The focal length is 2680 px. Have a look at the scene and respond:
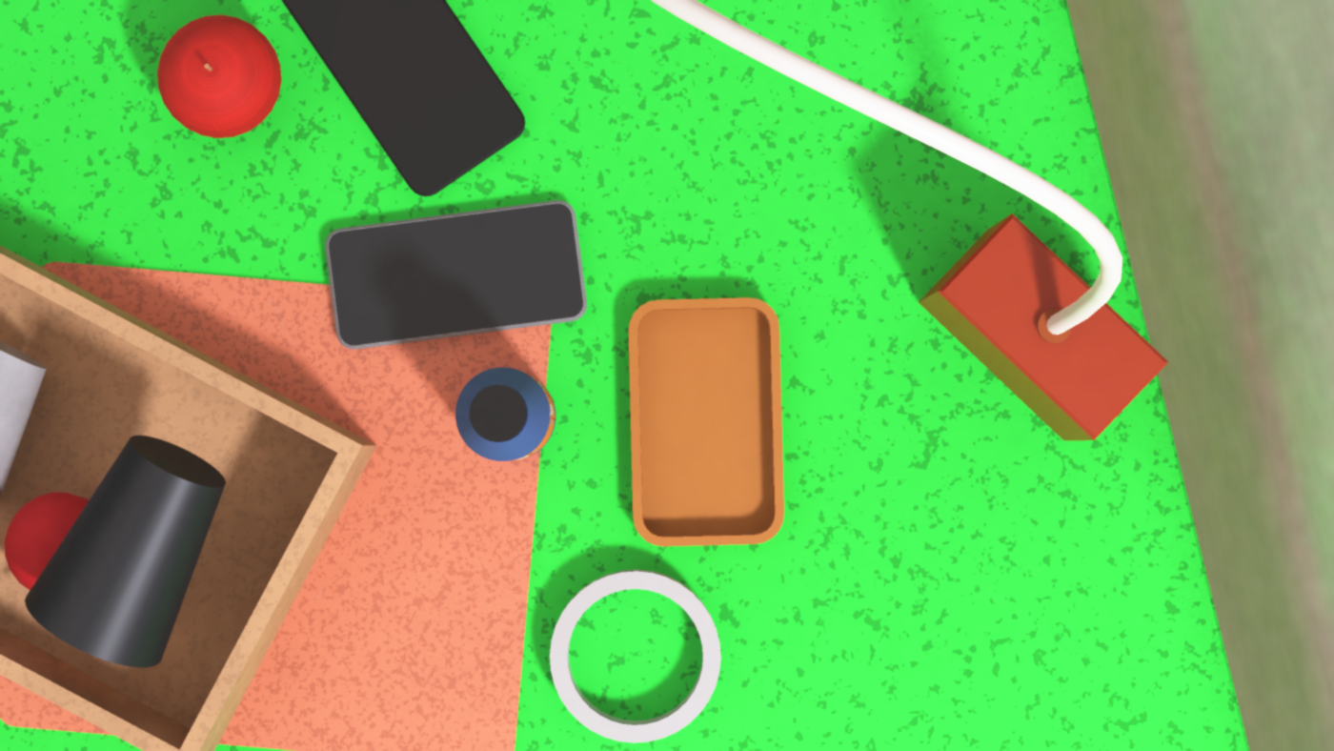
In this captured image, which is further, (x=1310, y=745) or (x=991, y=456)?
(x=1310, y=745)

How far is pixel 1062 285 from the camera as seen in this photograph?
1.41 meters

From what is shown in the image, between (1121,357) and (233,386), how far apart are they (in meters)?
0.47

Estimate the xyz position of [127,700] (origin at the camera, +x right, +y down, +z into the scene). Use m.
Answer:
(-0.302, 0.182, 1.502)

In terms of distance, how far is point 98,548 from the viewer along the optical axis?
1395mm

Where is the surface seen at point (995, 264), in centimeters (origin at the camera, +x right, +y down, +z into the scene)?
(17.3, -5.9, 141.5)

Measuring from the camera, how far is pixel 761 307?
1507mm

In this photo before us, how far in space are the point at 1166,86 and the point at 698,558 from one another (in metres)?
0.40

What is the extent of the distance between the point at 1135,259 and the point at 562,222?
0.49 m

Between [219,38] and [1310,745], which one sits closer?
[219,38]

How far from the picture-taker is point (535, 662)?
1.52 metres

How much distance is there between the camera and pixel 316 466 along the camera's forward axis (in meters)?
1.52

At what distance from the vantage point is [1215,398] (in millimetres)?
1676

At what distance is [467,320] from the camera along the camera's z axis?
1516 mm

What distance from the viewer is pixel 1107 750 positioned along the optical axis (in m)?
1.52

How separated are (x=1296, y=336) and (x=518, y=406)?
41.6cm

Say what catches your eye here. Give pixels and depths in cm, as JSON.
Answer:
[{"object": "cup", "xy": [130, 555], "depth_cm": 139.3}, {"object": "bottle", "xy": [505, 415], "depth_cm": 139.9}]
